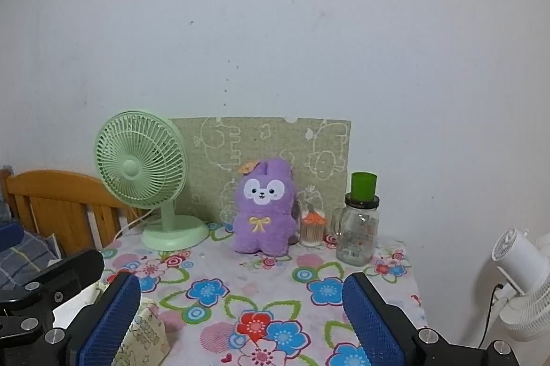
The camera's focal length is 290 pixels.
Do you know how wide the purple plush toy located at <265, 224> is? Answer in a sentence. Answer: The purple plush toy located at <265, 224> measures 12 cm across.
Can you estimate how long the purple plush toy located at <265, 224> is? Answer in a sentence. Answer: Taking its longest dimension, the purple plush toy located at <265, 224> measures about 22 cm.
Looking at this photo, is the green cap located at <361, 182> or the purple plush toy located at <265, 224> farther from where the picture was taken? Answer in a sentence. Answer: Ranking the green cap located at <361, 182> and the purple plush toy located at <265, 224> by depth, the farther comes out as the purple plush toy.
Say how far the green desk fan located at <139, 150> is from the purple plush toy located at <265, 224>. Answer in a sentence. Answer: From the green desk fan located at <139, 150> to the purple plush toy located at <265, 224> it is 30 cm.
